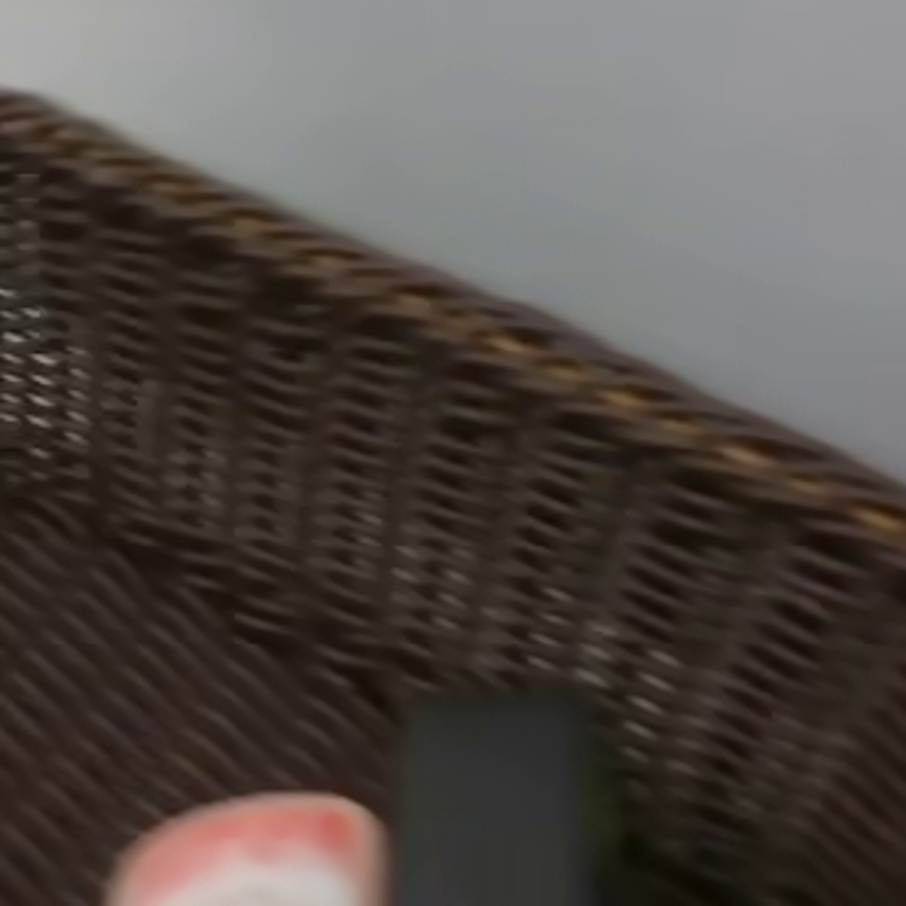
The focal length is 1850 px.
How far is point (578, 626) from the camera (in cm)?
39.3
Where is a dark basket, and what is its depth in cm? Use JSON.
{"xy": [13, 495], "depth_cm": 47.9}
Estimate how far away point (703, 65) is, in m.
0.376
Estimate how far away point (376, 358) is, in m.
0.386
